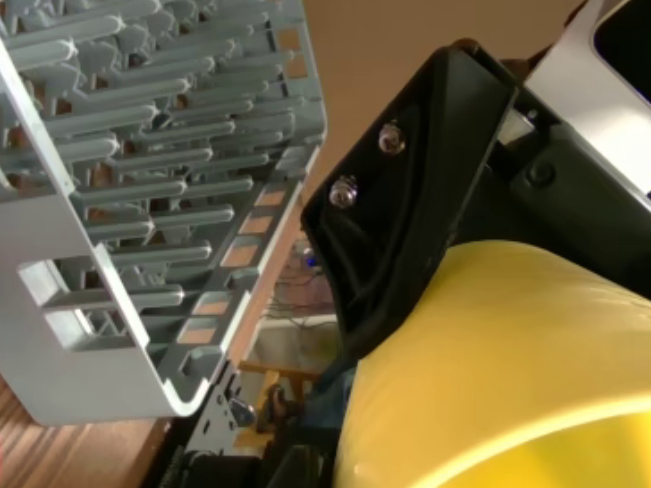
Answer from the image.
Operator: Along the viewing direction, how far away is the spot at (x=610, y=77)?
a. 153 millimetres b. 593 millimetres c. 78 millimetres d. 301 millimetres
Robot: a. 153 millimetres
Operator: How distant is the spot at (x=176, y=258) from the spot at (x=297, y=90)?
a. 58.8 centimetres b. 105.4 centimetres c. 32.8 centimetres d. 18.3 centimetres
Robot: c. 32.8 centimetres
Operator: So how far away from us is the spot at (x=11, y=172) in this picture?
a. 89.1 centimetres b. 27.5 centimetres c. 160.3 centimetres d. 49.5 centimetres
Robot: b. 27.5 centimetres
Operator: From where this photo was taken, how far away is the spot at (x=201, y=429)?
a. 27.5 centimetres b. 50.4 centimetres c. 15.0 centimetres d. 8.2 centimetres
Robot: b. 50.4 centimetres
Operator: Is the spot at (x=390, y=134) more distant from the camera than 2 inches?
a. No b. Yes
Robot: b. Yes
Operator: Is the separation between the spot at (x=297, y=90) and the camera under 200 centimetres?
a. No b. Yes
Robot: b. Yes
